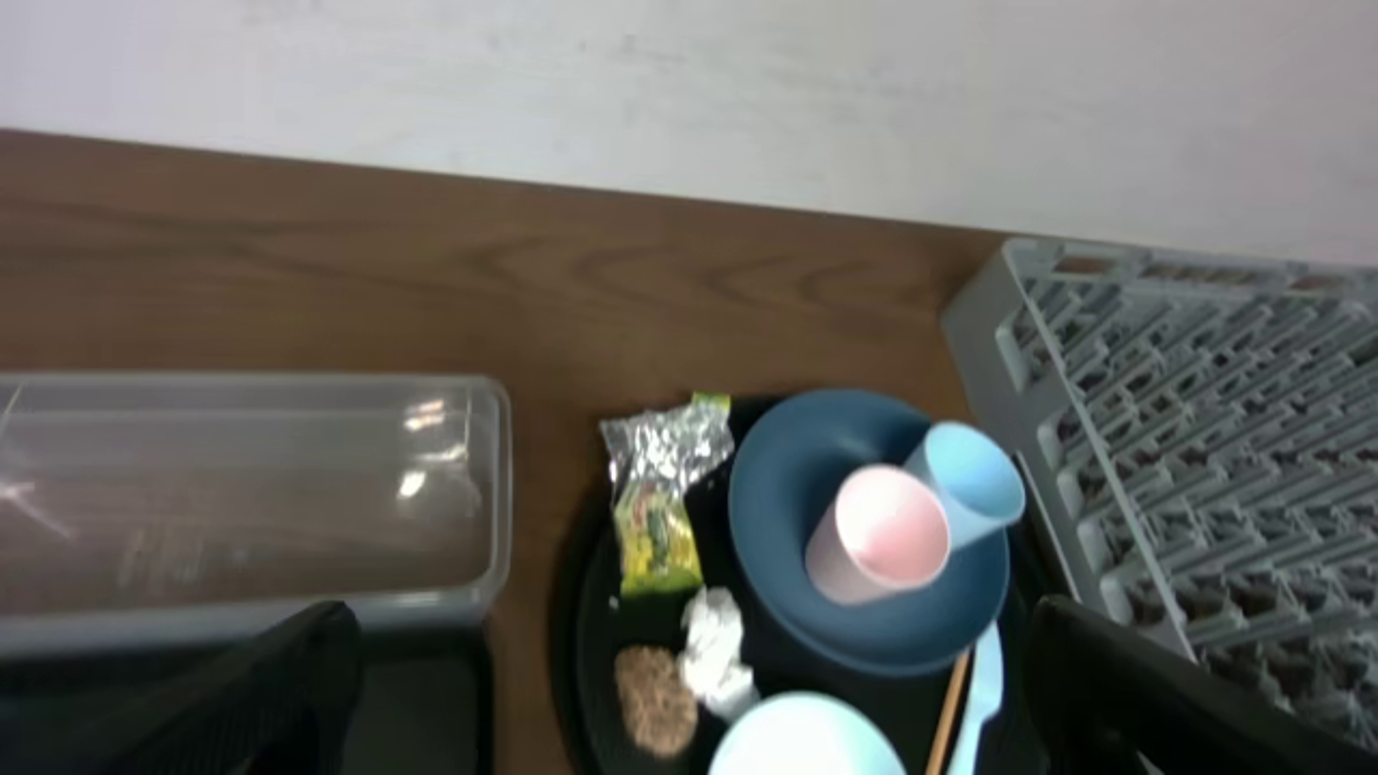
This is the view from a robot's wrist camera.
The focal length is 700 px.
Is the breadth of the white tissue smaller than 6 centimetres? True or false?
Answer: true
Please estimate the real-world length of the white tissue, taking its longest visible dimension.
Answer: 7.4 centimetres
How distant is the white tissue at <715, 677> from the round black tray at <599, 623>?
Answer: 8.4 centimetres
